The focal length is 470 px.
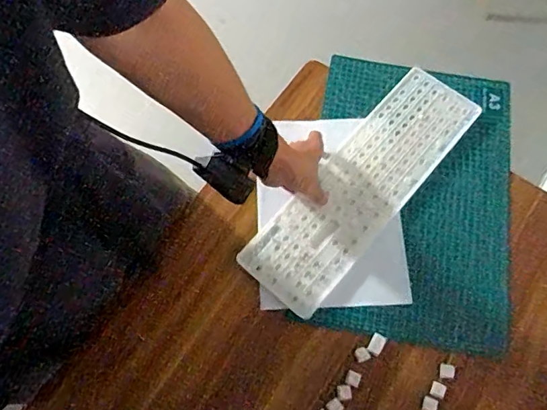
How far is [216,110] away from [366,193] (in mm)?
304

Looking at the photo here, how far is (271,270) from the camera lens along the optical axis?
0.664m

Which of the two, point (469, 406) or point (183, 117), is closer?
point (183, 117)

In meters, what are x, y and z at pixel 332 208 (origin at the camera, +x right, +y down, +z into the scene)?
(0.087, 0.005, 0.702)

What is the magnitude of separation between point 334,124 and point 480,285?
1.068 ft

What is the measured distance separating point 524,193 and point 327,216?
306mm

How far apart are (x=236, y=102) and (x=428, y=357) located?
42.2 cm

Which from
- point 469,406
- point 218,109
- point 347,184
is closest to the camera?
point 218,109

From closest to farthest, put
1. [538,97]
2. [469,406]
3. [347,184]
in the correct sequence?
[469,406] → [347,184] → [538,97]

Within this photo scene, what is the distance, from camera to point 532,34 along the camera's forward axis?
184.3 cm

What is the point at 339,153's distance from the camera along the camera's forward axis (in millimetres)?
737

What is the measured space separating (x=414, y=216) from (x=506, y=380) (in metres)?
0.250

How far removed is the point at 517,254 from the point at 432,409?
10.14 inches

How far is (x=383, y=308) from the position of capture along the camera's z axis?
2.148 ft

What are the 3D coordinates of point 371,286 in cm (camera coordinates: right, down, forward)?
(13.7, 11.4, 66.1)

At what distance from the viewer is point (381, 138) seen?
2.452 feet

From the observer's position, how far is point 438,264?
0.686 m

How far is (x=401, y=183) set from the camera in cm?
70.8

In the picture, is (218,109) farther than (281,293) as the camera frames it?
No

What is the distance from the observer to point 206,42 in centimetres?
43.7

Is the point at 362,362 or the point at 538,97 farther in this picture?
the point at 538,97

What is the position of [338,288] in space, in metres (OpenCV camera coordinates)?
(0.091, 0.117, 0.662)

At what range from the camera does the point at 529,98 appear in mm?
1922
